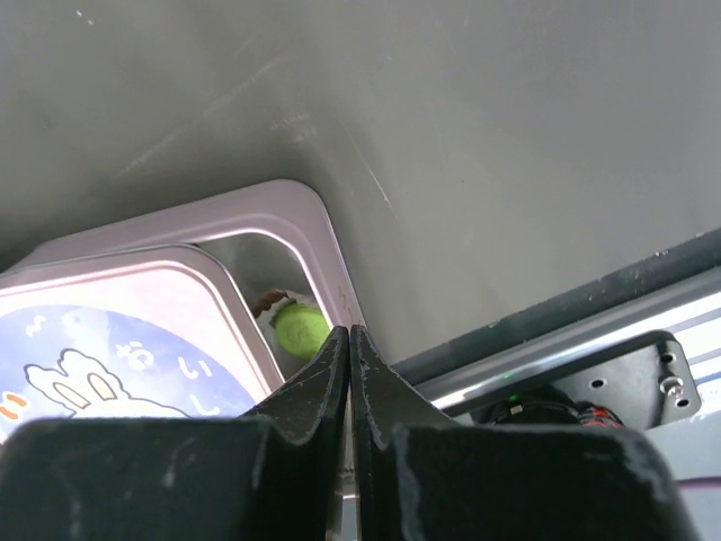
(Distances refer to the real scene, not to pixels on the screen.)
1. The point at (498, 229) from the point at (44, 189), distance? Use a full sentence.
The point at (44, 189) lies at a distance from the point at (498, 229) of about 24 cm.
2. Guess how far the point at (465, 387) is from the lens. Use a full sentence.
The point at (465, 387) lies at roughly 29 cm from the camera.
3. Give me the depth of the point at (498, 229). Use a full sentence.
Seen from the camera, the point at (498, 229) lies at a depth of 23 cm.
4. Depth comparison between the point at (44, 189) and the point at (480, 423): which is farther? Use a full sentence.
Of the point at (44, 189) and the point at (480, 423), the one with the larger depth is the point at (480, 423).
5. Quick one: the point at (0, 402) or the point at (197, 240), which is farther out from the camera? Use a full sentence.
Of the two, the point at (197, 240) and the point at (0, 402), the farther is the point at (0, 402).
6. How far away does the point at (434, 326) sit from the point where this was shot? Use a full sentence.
In this image, the depth of the point at (434, 326) is roughly 26 cm.
